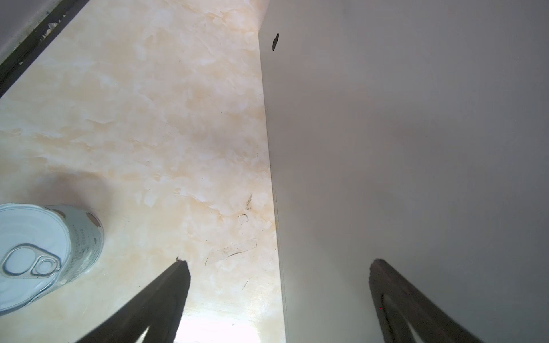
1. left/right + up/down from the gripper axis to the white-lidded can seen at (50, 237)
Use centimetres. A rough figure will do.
Left by 18 cm, down by 3 cm.
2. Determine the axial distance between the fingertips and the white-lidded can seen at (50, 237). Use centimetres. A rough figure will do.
About 5 cm.
